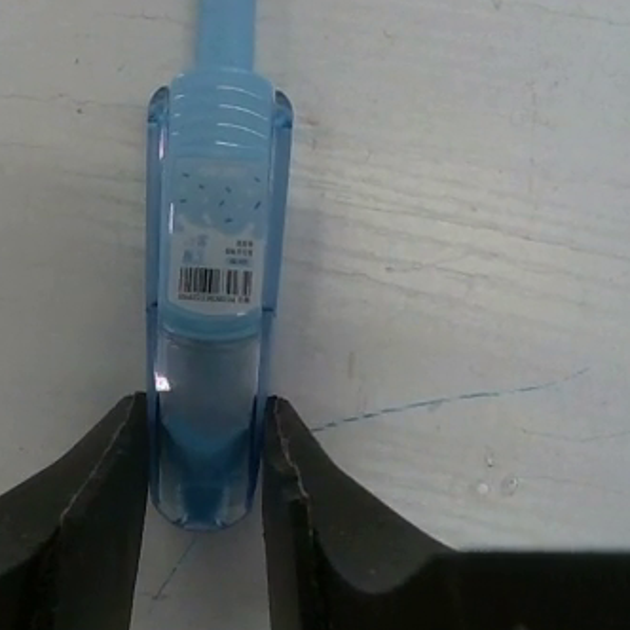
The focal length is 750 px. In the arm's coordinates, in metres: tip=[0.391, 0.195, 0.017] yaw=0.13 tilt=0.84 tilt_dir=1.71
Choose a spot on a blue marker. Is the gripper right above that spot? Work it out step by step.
Blue marker: pixel (219, 124)
Spot straight below the gripper: (206, 417)
Error right in the image ≈ 0.003 m
Error up in the image ≈ 0.055 m
Image right, in the arm's axes = (cos(yaw), sin(yaw)) = (cos(0.13), sin(0.13)) = (0.992, 0.130)
Image up, in the arm's axes = (-sin(yaw), cos(yaw)) = (-0.130, 0.992)
Move = error right · image right + error up · image up = 0.003 · (0.992, 0.130) + 0.055 · (-0.130, 0.992) = (-0.004, 0.055) m
Target = tip + move = (0.391, 0.195) + (-0.004, 0.055) = (0.387, 0.250) m
Distance to move = √((-0.004)² + 0.055²) = 0.055 m
Lined up (within 0.02 m)? 0.055 ≥ 0.02, so no
